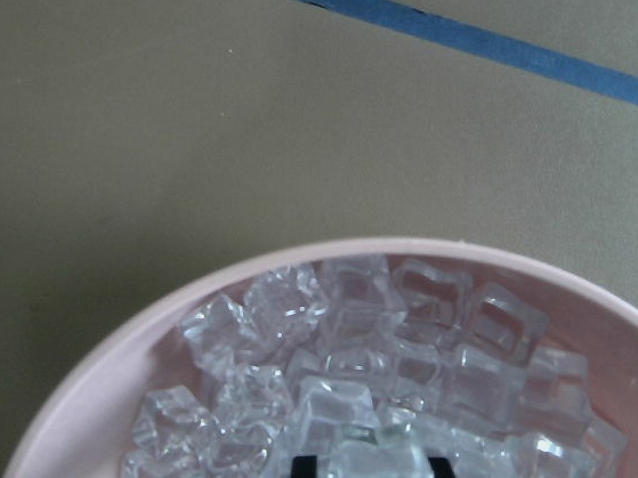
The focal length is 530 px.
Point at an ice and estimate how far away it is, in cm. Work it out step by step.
Position in the image: (503, 326)
Edges: (472, 308), (537, 341)
Size in pixels = sqrt((537 - 472)^2 + (341 - 308)^2) = 73 px
Actual size: about 2.3 cm
Depth = focal length * actual size / size in pixels = 530 * 2.3 / 73 = 16.7 cm
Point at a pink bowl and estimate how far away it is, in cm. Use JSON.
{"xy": [75, 437], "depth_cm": 14.5}
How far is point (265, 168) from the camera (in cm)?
21.1
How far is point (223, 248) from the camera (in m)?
0.216
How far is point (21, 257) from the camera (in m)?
0.217
